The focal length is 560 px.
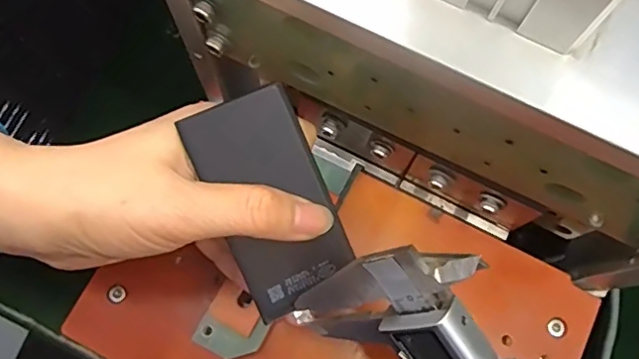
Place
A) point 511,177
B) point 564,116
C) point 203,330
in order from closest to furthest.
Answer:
point 564,116 < point 511,177 < point 203,330

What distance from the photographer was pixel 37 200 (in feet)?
0.634

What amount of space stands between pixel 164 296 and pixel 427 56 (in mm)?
182

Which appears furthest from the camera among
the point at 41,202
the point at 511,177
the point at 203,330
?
the point at 203,330

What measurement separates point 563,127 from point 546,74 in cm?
1.6

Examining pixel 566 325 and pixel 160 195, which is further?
pixel 566 325

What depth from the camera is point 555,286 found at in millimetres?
278

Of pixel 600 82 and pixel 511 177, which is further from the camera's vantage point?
pixel 511 177

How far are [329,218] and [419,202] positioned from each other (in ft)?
0.279

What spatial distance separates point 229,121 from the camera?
0.212 m

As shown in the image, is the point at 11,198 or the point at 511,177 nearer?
the point at 11,198

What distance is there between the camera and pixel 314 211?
8.47 inches

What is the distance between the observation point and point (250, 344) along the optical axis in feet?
0.863

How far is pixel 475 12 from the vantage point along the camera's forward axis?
0.555 ft

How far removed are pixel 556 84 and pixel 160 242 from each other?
0.141 metres

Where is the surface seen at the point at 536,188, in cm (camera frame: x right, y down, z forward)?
(8.3, 0.4, 21.5)

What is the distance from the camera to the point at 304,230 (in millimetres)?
213

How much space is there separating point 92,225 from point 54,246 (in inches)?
0.97

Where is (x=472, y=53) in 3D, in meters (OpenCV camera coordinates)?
(0.046, -0.038, 0.168)

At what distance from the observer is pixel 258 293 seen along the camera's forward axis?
0.722ft

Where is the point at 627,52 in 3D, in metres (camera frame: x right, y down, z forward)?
(0.091, -0.038, 0.165)

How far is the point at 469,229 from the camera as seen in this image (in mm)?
285
